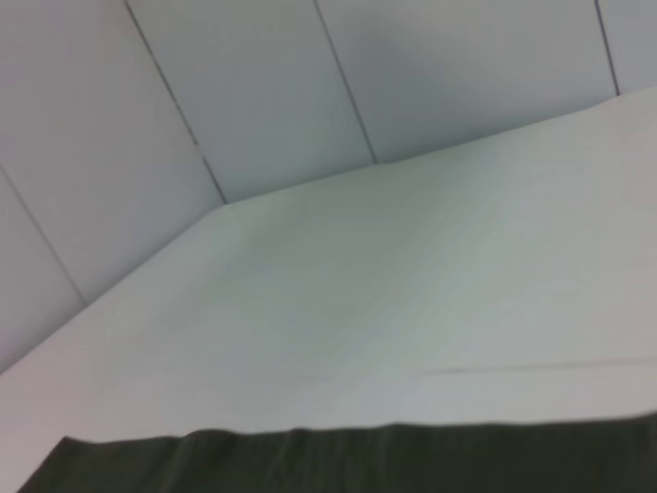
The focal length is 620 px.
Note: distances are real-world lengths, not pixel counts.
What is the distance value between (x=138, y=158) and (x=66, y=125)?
14.7 cm

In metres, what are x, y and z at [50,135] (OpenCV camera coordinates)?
(-0.465, -0.187, 1.030)

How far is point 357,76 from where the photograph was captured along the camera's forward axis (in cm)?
102.7

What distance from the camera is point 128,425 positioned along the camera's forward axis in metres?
0.608

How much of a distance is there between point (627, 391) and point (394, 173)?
2.200 feet

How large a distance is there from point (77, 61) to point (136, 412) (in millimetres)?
710

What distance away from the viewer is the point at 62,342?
0.927 metres

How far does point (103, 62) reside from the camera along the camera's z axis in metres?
1.122

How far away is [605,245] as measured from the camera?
0.553 m

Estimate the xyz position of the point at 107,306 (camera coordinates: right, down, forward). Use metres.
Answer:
(-0.363, 0.092, 1.002)

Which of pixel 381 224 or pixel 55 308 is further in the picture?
pixel 55 308

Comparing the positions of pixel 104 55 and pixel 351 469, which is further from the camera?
pixel 104 55

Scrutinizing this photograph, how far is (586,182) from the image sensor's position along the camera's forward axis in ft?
2.258

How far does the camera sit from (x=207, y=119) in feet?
4.027

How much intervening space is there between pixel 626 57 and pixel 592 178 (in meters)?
0.267

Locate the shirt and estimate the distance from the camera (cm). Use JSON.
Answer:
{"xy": [359, 456], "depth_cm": 43.0}

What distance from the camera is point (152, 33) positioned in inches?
46.31

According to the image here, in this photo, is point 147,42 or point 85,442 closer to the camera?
point 85,442
